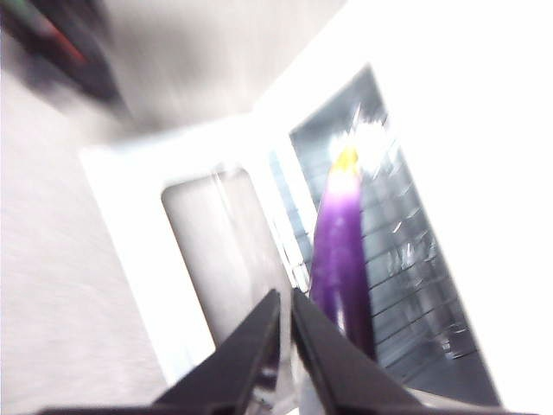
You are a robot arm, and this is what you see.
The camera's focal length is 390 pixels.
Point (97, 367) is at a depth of 31.3 centimeters.
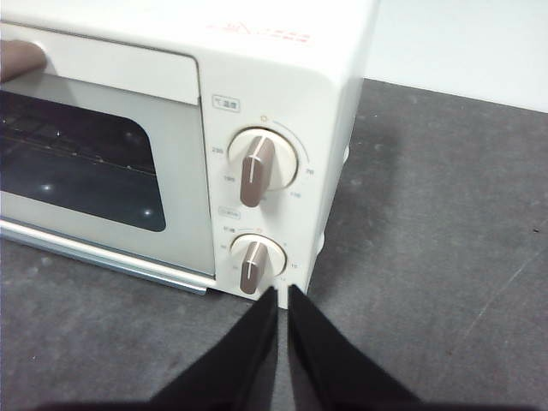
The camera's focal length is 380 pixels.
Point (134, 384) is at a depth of 25.4 centimeters.
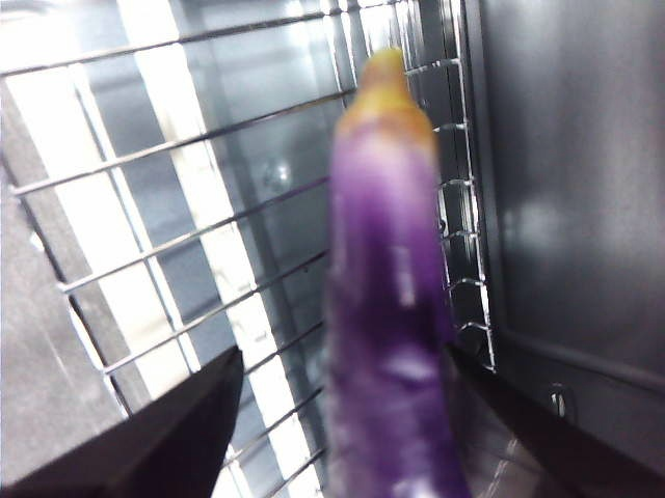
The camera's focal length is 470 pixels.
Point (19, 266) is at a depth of 16.3 centimeters.
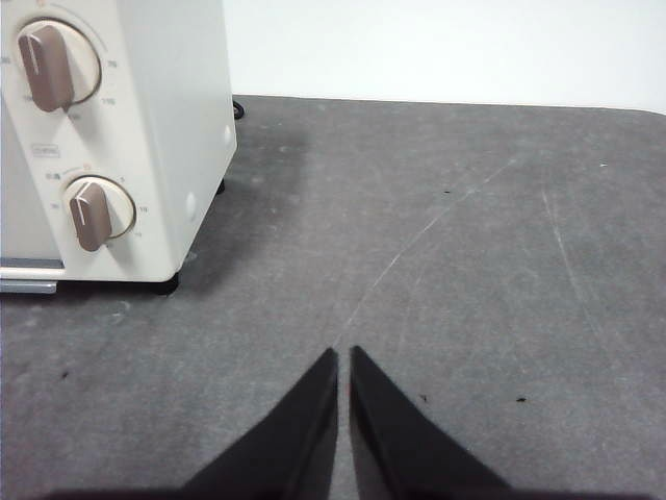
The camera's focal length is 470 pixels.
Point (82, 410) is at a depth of 23.6 centimeters.
